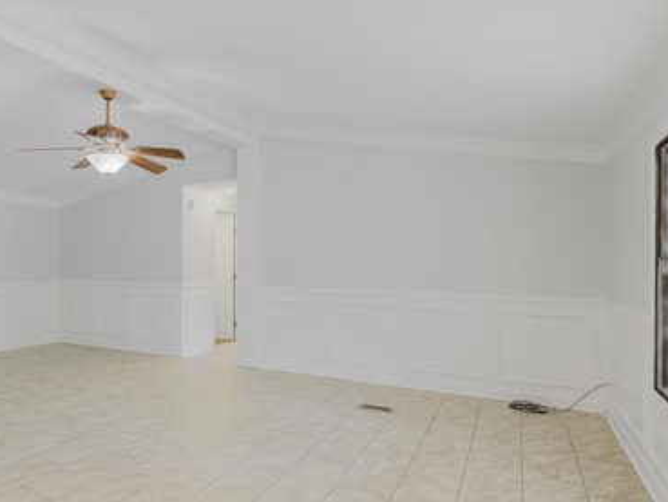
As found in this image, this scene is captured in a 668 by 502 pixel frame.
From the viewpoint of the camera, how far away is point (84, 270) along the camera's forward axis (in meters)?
7.34

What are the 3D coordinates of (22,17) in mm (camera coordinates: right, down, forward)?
(-1754, -1317, 2713)

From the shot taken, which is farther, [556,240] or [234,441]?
[556,240]

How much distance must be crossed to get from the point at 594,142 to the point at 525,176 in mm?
597

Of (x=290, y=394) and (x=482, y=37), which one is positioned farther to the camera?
(x=290, y=394)

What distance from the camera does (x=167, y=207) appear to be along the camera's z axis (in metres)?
6.81

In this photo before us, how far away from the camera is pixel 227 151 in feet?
21.6

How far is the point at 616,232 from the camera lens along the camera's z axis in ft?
15.3

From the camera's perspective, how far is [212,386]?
5181 mm

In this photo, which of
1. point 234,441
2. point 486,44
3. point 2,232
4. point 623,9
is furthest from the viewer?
point 2,232

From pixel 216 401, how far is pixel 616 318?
133 inches

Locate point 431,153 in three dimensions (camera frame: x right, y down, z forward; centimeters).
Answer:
(93, -98, 547)

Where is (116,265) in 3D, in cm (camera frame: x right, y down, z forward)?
(-314, 21, 713)

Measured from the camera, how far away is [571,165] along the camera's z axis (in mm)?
5082

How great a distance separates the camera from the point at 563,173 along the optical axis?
16.8ft

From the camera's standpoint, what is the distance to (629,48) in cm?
292

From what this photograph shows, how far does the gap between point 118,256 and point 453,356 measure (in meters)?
4.66

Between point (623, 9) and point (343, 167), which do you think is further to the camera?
point (343, 167)

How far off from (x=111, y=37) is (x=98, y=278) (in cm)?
487

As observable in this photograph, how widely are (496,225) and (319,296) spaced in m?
1.95

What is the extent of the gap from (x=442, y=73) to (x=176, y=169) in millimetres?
4294

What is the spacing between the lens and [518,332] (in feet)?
17.1

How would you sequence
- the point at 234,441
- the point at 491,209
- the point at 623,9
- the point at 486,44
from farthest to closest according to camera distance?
the point at 491,209, the point at 234,441, the point at 486,44, the point at 623,9
